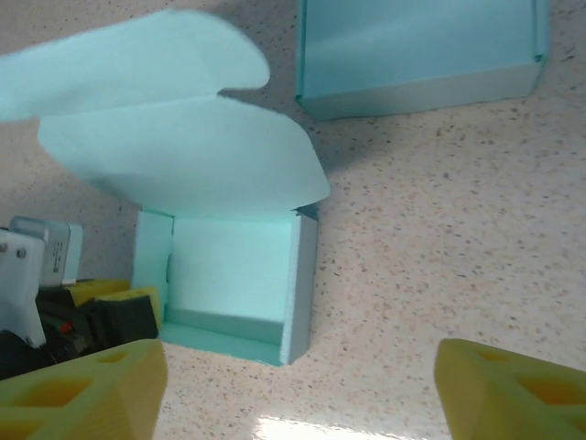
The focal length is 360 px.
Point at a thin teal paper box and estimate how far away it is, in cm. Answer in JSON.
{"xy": [221, 170], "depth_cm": 22.7}
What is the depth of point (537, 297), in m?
0.217
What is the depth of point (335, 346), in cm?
26.5
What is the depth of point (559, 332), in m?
0.210
